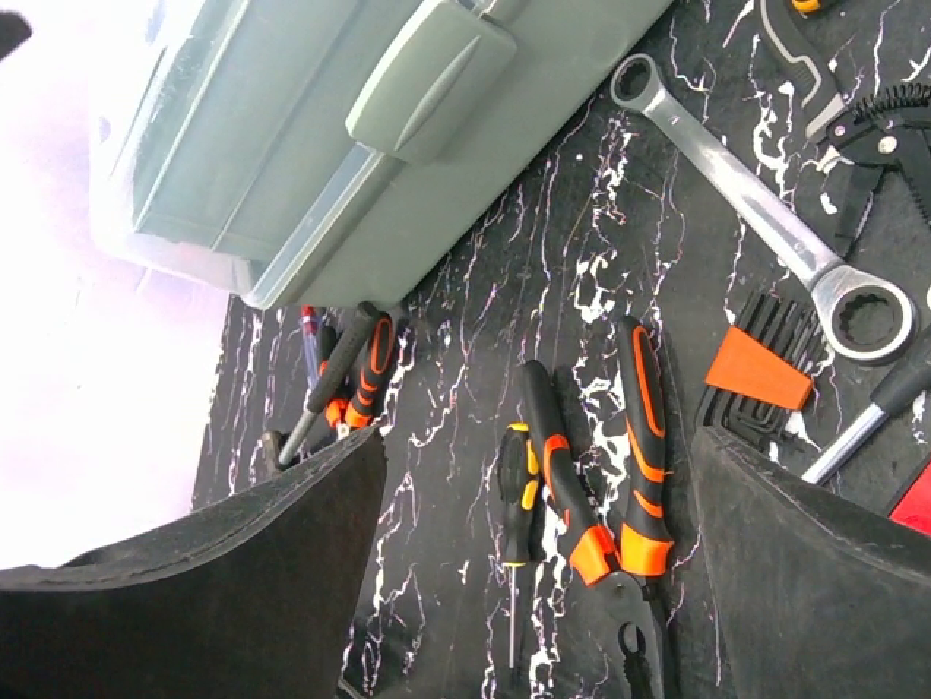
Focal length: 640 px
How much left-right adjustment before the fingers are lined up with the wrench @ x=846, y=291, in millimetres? right 134
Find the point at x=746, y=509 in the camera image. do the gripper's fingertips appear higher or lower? higher
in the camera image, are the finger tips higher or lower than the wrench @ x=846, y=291 lower
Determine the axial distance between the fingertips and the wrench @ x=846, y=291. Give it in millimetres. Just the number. 114
